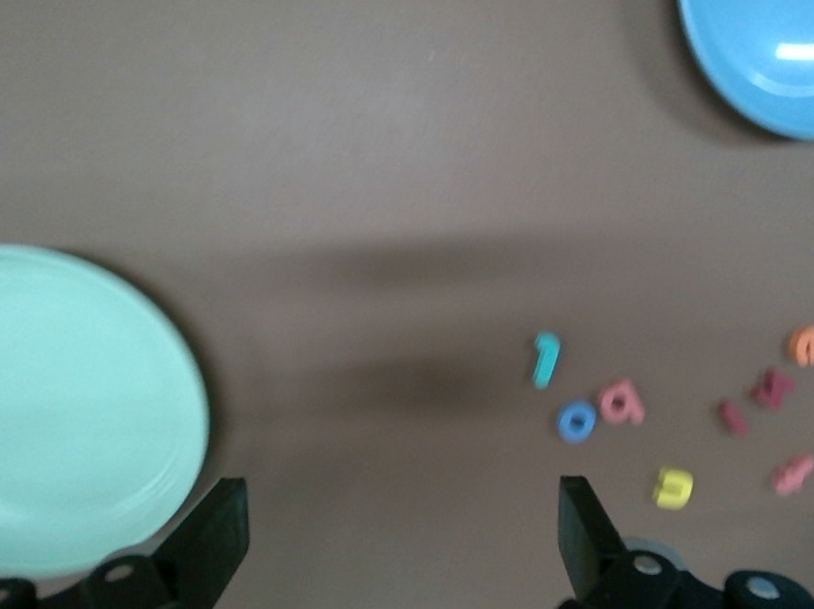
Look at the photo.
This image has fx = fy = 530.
What planar move lines the claw up with the blue plate at 788,37, no forward motion?
A: right 8.9 in, then up 8.0 in
B: left 8.9 in, then down 8.0 in
C: left 8.9 in, then up 8.0 in
D: right 8.9 in, then down 8.0 in

A

what's the forward distance to the green plate at 79,403 from the fingertips along the gripper's axis
A: 6.0 in
B: 10.0 in

A

Along the approach direction, how far is the blue plate at 788,37 past the fingertips?
A: 1.8 in
B: 3.6 in
C: 7.0 in

C

How far left/right must the TCP travel to sit in line with the green plate at 79,403?
A: right 8.2 in
B: left 8.2 in

B

